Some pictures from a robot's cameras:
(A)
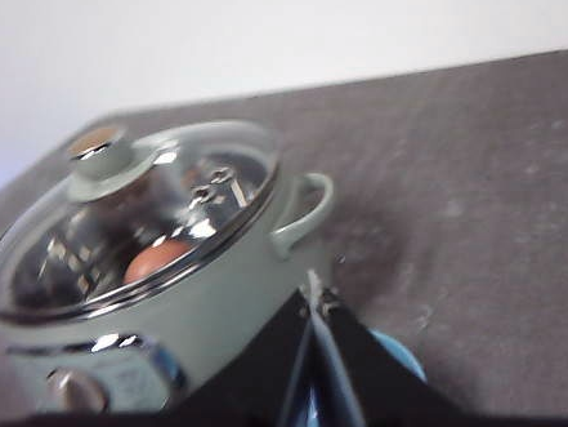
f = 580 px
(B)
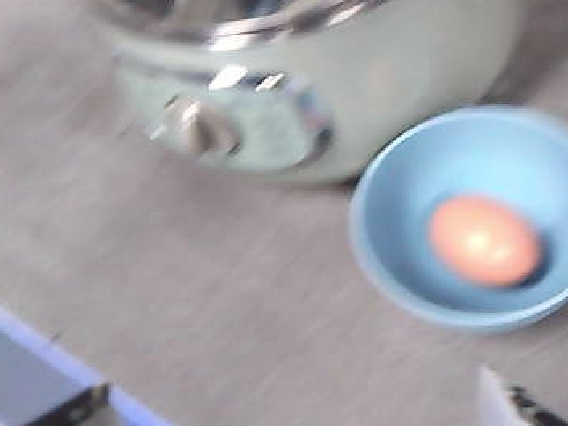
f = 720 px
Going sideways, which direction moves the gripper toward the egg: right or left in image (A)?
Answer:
Left.
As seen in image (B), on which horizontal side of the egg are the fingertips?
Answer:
Left.
